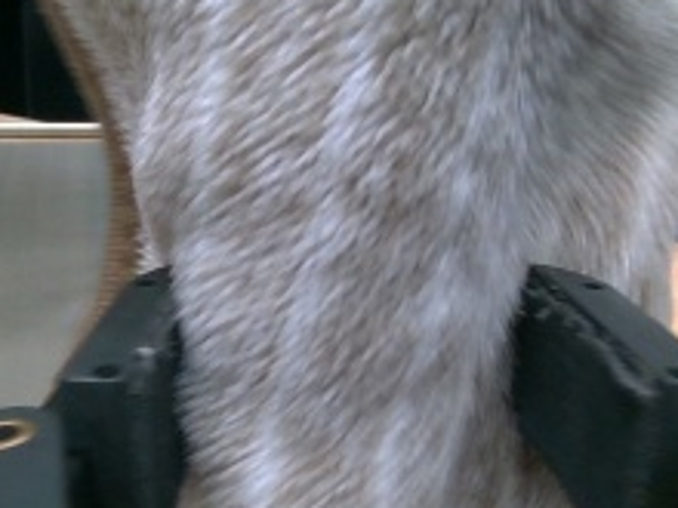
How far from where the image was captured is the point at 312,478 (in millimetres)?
88

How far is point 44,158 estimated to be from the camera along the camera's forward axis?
483 mm

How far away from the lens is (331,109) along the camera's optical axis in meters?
0.085

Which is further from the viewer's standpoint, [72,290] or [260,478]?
[72,290]

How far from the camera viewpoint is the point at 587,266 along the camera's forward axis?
0.103 metres

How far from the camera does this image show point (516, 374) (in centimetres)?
9.8

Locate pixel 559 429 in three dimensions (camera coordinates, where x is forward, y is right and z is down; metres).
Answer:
(0.088, 0.029, 0.023)

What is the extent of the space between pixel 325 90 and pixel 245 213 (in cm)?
1.9

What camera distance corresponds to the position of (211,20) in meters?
0.085

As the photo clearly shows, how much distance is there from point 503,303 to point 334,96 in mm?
37

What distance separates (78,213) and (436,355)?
363mm

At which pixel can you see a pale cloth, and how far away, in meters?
[380,232], 0.087 meters

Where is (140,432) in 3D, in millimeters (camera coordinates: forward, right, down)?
(72, -22, 20)

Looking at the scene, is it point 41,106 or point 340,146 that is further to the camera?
point 41,106

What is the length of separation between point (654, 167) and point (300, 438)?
0.218ft

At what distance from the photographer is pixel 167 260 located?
0.308 feet

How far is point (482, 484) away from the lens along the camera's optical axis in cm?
9.7
